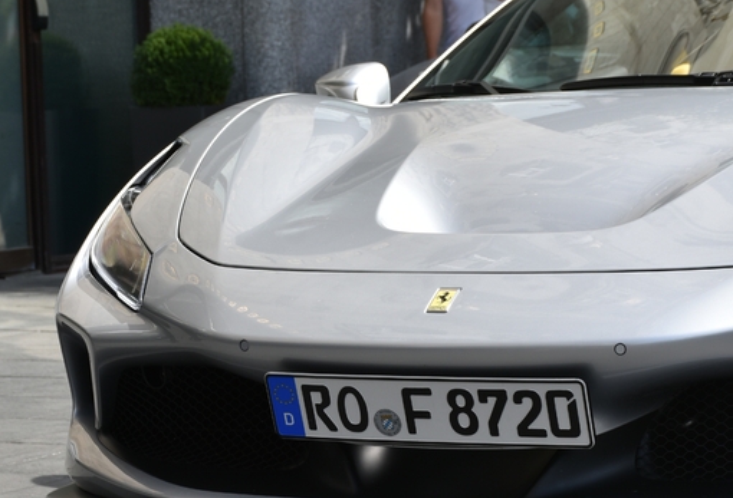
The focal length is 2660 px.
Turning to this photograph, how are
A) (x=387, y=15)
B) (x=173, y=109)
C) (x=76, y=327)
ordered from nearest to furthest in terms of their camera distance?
1. (x=76, y=327)
2. (x=173, y=109)
3. (x=387, y=15)

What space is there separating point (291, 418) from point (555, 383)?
52 centimetres

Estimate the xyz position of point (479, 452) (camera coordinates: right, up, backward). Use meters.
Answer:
(0.19, -0.34, -4.44)

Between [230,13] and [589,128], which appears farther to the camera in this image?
[230,13]

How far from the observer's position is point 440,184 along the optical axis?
5.28m

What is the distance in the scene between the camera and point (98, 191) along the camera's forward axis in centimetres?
1593

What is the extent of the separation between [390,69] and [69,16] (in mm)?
3356

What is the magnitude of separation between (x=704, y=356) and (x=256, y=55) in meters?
12.2

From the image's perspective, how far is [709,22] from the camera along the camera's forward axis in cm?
645

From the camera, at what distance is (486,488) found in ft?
14.4

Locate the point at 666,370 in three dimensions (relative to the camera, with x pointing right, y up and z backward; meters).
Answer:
(0.47, -0.19, -4.14)

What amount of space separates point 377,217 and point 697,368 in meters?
1.09

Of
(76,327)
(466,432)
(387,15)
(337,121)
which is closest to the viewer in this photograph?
(466,432)

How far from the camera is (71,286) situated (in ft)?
17.5

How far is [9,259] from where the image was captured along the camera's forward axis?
14787 mm

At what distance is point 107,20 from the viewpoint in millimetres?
15958

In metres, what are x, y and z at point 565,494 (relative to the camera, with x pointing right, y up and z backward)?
(0.32, -0.40, -4.30)

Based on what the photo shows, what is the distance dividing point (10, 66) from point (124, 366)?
33.4 ft

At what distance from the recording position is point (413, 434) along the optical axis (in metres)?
4.34

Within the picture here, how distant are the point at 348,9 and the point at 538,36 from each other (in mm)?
10299

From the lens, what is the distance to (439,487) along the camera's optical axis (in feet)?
14.6

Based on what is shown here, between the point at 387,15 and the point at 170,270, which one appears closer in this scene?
the point at 170,270

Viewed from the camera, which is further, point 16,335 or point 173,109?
point 173,109
